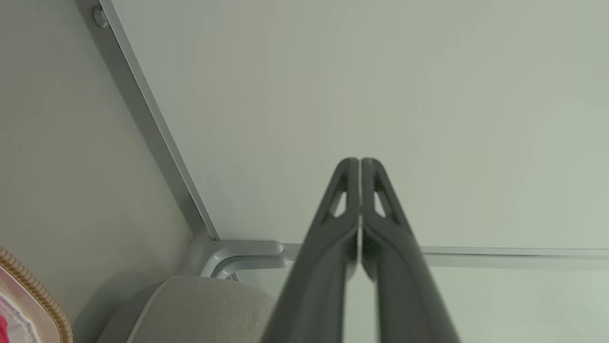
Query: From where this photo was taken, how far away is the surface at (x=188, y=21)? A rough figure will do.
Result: 58cm
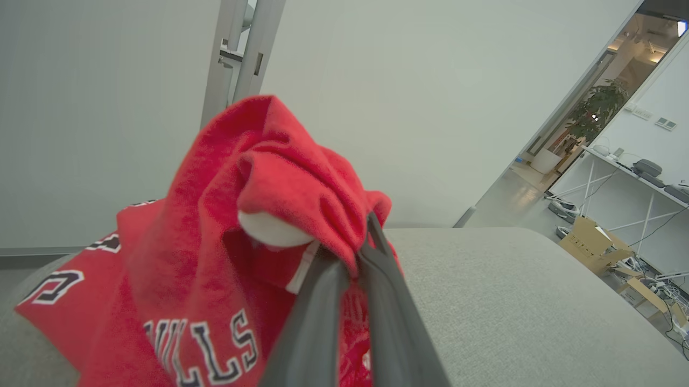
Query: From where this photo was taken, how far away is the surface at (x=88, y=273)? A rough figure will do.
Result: 15cm
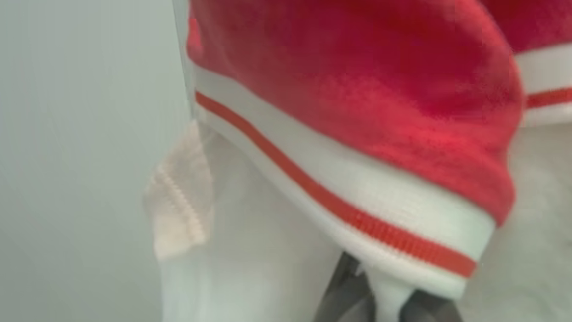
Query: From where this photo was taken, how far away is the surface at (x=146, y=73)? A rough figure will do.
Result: 62cm
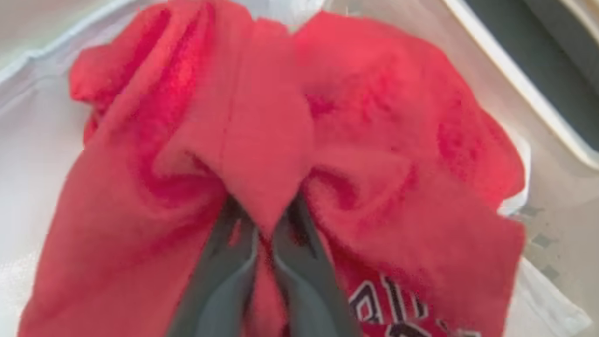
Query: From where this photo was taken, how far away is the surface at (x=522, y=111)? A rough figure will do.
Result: 16cm
